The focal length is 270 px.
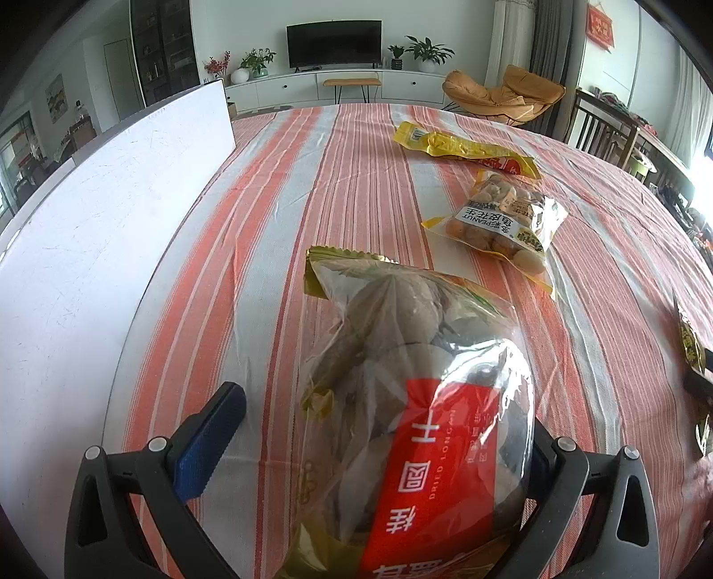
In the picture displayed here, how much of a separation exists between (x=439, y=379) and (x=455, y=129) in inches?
15.32

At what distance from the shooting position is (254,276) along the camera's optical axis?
0.15 metres

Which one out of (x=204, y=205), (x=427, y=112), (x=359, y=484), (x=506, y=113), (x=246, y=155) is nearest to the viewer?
(x=359, y=484)

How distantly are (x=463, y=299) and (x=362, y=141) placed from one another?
0.877 ft

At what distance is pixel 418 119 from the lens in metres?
0.33

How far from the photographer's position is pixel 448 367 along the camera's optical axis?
0.206 feet

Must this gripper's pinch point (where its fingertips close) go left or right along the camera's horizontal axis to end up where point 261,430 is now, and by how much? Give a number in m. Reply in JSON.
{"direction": "left", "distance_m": 0.041}

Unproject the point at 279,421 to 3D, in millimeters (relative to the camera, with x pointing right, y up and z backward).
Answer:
(-34, -48, -106)

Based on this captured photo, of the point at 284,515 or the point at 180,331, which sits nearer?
the point at 284,515

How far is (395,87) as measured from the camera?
1.86m

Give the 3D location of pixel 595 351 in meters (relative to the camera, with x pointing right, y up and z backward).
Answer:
(0.141, -0.027, -0.118)

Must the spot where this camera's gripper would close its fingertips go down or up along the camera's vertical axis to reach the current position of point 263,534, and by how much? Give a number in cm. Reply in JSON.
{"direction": "down", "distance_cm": 5.5}

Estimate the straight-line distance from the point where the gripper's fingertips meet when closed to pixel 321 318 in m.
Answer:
0.04

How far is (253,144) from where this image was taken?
288 millimetres

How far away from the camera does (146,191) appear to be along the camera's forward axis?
139 millimetres

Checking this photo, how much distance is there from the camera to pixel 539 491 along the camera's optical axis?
57 millimetres

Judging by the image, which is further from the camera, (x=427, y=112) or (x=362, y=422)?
(x=427, y=112)

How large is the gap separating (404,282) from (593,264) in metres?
0.20

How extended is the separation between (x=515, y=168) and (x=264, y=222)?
0.25m

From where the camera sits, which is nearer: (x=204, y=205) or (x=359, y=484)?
(x=359, y=484)

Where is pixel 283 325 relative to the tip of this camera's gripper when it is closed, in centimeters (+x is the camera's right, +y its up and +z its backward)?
(-3.7, 2.6, -0.3)

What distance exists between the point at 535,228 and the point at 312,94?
2650 mm

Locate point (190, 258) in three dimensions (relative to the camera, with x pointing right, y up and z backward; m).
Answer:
(-0.118, 0.034, -0.165)

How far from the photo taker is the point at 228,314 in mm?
137

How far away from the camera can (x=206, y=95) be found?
0.19 m

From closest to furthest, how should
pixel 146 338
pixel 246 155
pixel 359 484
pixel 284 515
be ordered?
pixel 359 484, pixel 284 515, pixel 146 338, pixel 246 155

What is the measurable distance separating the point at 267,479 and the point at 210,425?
0.113 ft
